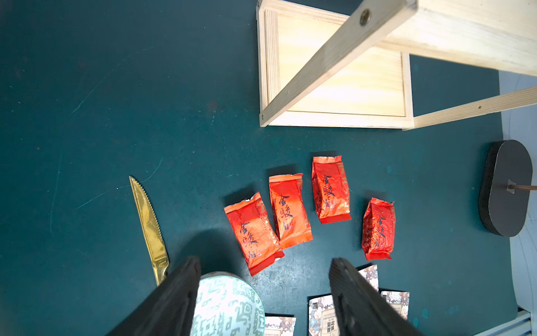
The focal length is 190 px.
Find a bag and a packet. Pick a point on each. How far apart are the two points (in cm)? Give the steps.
Bag: at (291, 222), depth ≈ 28.0 cm
Packet: at (329, 177), depth ≈ 30.3 cm
Gap across the image ≈ 8.7 cm
Depth gap = 30.3 − 28.0 = 2.3 cm
Total distance = √(gap across the image² + depth gap²) = √(8.7² + 2.3²) = 9.0 cm
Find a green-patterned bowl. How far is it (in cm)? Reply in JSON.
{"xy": [228, 312], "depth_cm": 25.8}
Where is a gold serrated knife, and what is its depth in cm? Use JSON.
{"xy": [148, 218], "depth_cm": 24.4}
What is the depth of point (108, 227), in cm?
23.3
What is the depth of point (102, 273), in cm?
22.9
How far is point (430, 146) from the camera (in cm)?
40.2
